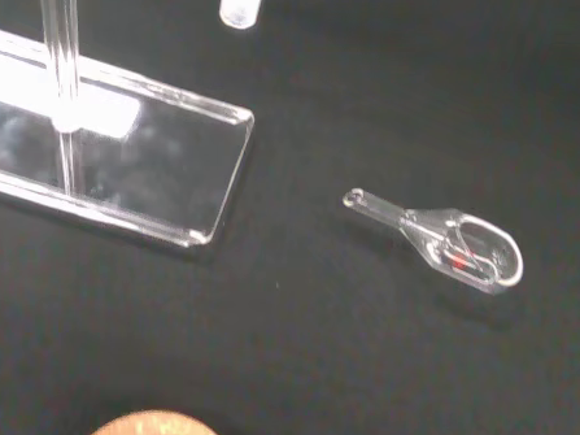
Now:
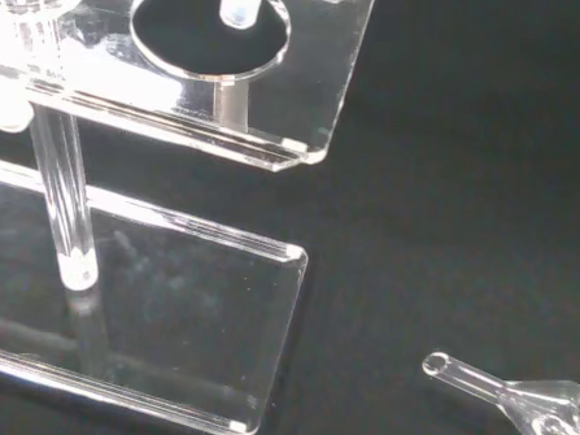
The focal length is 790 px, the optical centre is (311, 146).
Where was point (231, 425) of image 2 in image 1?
[191, 233]
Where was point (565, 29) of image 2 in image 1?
out of view
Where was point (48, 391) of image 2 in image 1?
[39, 206]
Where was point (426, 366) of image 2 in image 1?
[345, 199]
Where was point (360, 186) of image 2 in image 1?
[299, 70]
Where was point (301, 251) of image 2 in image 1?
[249, 114]
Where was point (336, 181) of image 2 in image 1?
[280, 65]
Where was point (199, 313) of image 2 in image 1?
[164, 155]
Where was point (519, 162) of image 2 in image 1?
[432, 60]
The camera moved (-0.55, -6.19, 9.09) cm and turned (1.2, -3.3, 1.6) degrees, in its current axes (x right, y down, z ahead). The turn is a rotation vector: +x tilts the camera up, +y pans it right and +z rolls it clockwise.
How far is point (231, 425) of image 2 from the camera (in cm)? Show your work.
Same point in image 1: (191, 233)
Lens distortion: small
Corrected for the turn = (191, 233) rotated by (-1.2, 3.3, -1.6) degrees = (240, 252)
Shift in y = 252 - 425 = -173 px
Pixels from centre = 252 - 146 = 106 px
Depth = (focal length × move down - pixels from centre × move ahead) / shift = (790 × (-6.19) - 106 × 9.09) / (-173) = (-4890.1 - 963.54) / (-173) = -5853.64 / (-173) = 33.8 cm
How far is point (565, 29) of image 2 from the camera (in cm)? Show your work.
Same point in image 1: out of view, so can't triangulate
Estimated depth ≈ 54.5 cm
